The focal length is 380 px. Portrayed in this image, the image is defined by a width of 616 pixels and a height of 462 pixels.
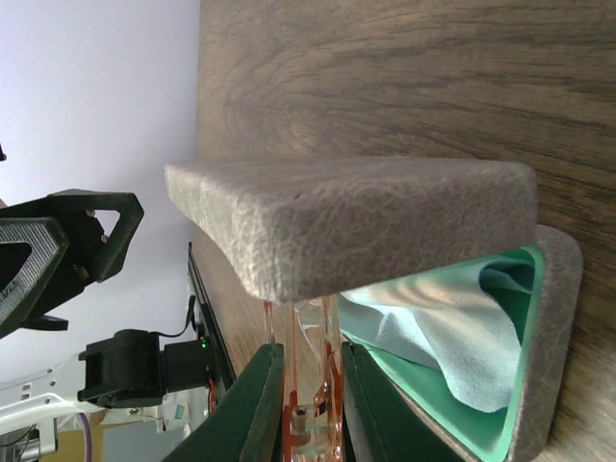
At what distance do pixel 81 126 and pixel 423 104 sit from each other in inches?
25.46

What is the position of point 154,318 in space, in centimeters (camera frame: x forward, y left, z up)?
(80.1, 32.5, -18.7)

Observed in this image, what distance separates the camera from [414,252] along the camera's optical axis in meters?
0.064

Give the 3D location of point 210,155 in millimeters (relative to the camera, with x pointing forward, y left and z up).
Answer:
(521, 133, 105)

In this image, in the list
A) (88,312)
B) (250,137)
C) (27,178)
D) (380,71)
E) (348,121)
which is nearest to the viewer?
(380,71)

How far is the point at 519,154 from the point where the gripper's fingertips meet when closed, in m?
0.083

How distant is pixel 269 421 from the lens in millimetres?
64

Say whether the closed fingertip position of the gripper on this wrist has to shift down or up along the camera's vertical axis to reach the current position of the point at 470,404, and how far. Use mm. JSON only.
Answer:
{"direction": "down", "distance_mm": 18}

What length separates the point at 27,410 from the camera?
41.9cm

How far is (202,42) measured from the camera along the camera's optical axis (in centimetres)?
55.2

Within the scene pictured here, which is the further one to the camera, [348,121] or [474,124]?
[348,121]

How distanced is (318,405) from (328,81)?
0.174 meters

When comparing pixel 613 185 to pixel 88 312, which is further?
pixel 88 312

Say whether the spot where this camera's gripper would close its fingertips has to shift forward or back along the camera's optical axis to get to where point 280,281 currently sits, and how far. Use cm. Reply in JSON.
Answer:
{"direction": "back", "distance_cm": 3.9}

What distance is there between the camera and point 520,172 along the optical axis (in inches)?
2.93

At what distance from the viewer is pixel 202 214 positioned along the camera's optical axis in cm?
9.4

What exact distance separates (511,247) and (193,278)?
0.670 m

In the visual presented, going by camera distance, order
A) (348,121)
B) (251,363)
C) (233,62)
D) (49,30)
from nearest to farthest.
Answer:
(251,363), (348,121), (233,62), (49,30)

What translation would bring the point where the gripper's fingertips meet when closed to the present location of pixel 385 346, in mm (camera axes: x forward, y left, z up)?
(53, -30, -11)

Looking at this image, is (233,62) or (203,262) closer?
(233,62)

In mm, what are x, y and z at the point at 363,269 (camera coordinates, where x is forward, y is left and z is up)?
(60, -9, -6)

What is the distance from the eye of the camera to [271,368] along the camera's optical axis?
7.9 centimetres

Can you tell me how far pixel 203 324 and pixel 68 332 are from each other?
0.372 meters

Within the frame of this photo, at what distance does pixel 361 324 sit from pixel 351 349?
0.077m

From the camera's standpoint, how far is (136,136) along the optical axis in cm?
65.6

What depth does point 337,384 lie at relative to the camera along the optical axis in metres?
0.084

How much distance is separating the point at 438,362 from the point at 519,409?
36mm
